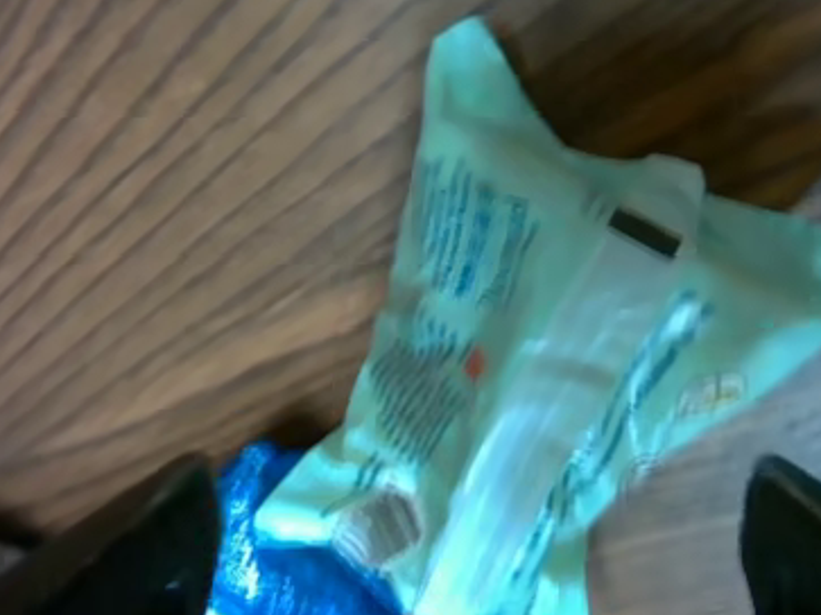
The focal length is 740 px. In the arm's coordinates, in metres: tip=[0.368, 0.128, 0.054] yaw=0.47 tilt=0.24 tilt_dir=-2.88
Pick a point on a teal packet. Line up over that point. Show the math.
Teal packet: at (611, 304)
Spot straight below the gripper: (506, 408)
Gap right in the picture ~ 0.014 m
Gap up in the picture ~ 0.017 m
Picture right, in the arm's axes = (cos(yaw), sin(yaw)) = (cos(0.47), sin(0.47)) = (0.892, 0.453)
Picture up, in the arm's axes = (-sin(yaw), cos(yaw)) = (-0.453, 0.892)
Move = gap right * picture right + gap up * picture up = 0.014 * (0.892, 0.453) + 0.017 * (-0.453, 0.892) = (0.005, 0.022) m
Goal = tip + move = (0.368, 0.128) + (0.005, 0.022) = (0.373, 0.150) m
Length of the move = sqrt(0.005**2 + 0.022**2) = 0.023 m
Lined up to begin with (within 0.02 m)? 0.023 >= 0.02, so no
